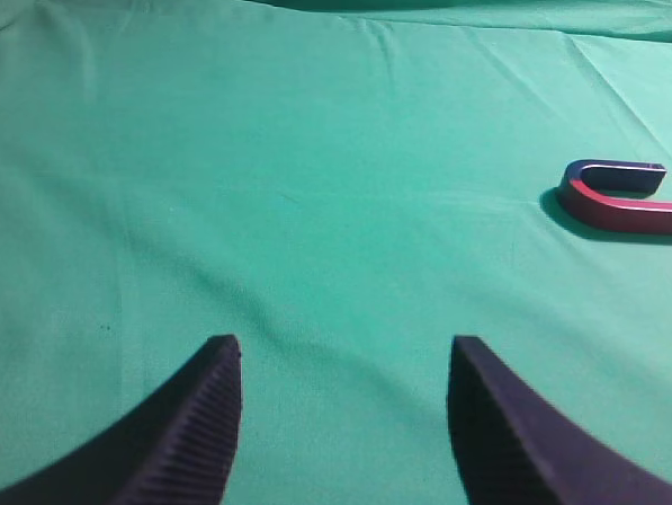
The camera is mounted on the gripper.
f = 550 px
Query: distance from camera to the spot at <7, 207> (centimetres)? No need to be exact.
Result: 31 cm
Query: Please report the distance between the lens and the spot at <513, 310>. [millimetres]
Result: 278 mm
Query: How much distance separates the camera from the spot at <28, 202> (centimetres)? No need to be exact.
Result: 31 cm
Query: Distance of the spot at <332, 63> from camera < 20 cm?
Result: Nope
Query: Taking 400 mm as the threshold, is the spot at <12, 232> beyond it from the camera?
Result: Nope
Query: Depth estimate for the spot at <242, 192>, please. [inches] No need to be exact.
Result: 13 in
